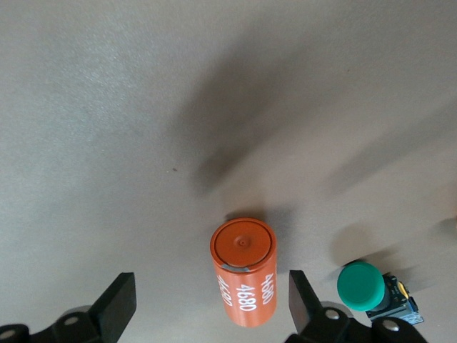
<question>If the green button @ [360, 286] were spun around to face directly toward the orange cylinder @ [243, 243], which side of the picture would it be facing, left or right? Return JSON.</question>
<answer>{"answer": "left"}</answer>
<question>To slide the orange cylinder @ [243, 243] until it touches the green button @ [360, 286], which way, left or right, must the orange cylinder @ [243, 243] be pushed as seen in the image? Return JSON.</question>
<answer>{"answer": "right"}</answer>
